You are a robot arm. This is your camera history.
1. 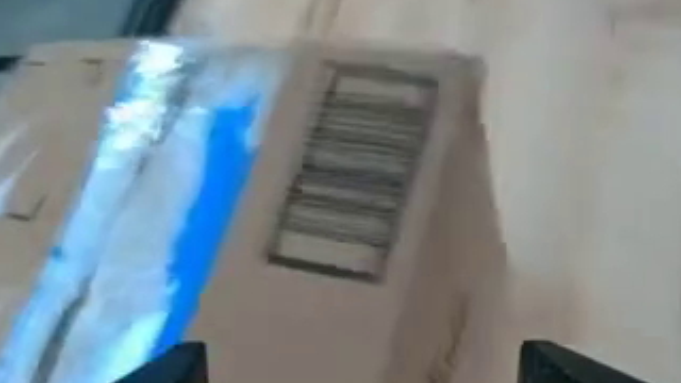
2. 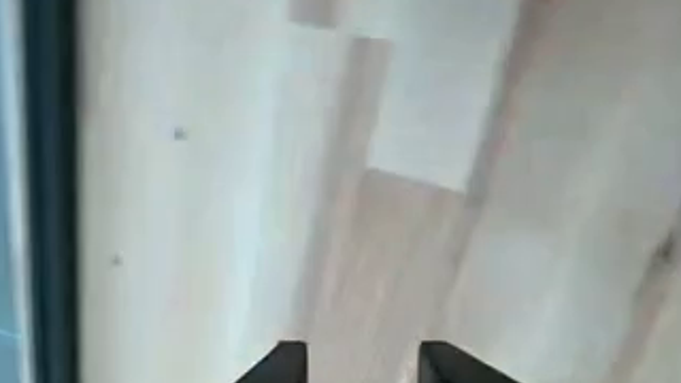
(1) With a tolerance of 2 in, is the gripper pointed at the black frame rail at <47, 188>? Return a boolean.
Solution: false
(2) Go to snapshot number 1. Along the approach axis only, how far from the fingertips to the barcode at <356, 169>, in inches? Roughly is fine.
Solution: 5 in
